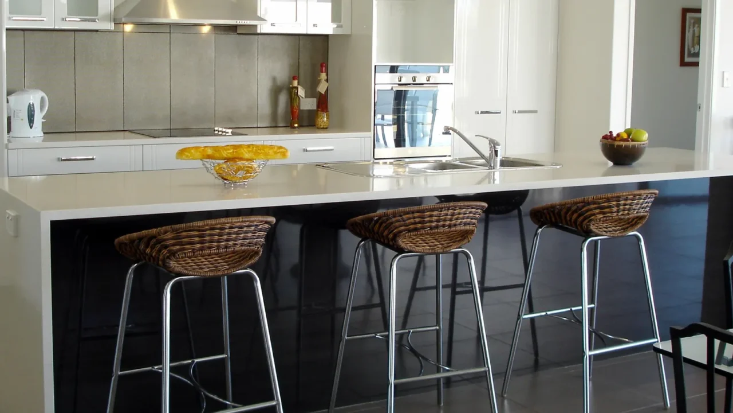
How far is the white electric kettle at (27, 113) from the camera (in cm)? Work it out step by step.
Edges: (27, 89), (27, 137)
Real size ≈ 25.8 cm
Apparent size = 137 - 89 = 48 px
Focal length ≈ 850 px
Distance from the camera = focal length × real size / apparent size = 850 × 25.8 / 48 = 456.9 cm
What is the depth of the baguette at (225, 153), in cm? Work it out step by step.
Edges: (176, 152), (289, 152)
Real size ≈ 38.3 cm
Apparent size = 289 - 176 = 113 px
Distance from the camera = focal length × real size / apparent size = 850 × 38.3 / 113 = 288.1 cm
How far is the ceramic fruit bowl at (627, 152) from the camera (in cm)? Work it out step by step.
Edges: (599, 144), (647, 146)
Real size ≈ 20.5 cm
Apparent size = √((647 - 599)² + (146 - 144)²) = 48 px
Distance from the camera = focal length × real size / apparent size = 850 × 20.5 / 48 = 363.0 cm
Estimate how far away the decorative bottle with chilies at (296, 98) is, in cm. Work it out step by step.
Edges: (296, 75), (296, 128)
Real size ≈ 34.9 cm
Apparent size = 128 - 75 = 53 px
Distance from the camera = focal length × real size / apparent size = 850 × 34.9 / 53 = 559.7 cm
